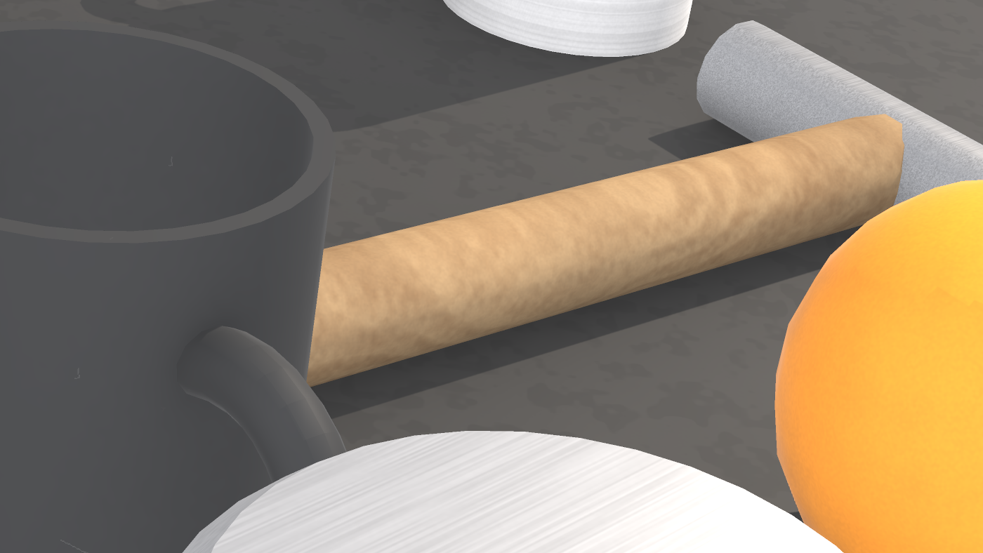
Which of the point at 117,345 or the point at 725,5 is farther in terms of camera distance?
the point at 725,5

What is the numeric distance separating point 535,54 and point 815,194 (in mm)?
118

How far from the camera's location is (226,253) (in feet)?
0.911

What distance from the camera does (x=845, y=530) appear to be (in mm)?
368

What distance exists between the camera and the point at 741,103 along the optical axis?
1.800ft

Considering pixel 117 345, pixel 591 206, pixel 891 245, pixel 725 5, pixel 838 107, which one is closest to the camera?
pixel 117 345

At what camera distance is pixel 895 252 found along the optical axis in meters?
0.367

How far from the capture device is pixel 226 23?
0.577 m

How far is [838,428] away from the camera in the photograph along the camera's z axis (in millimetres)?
362

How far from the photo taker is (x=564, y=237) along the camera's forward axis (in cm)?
45.2

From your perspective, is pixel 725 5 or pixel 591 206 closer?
pixel 591 206

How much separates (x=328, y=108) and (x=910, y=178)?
140 millimetres

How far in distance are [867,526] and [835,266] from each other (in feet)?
0.151

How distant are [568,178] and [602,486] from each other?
1.029 feet

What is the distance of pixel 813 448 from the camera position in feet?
1.211

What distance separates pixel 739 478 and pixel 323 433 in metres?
0.172

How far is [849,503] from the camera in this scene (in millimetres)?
364

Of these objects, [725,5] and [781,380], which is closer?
[781,380]

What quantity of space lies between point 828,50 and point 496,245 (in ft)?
0.695

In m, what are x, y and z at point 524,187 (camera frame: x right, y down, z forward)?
(0.008, -0.021, 0.520)

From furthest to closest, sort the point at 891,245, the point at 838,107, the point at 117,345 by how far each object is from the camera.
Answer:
the point at 838,107 > the point at 891,245 > the point at 117,345

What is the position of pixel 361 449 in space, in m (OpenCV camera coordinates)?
(-0.013, 0.017, 0.216)

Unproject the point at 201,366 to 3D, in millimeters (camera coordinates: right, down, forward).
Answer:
(-36, 11, 278)
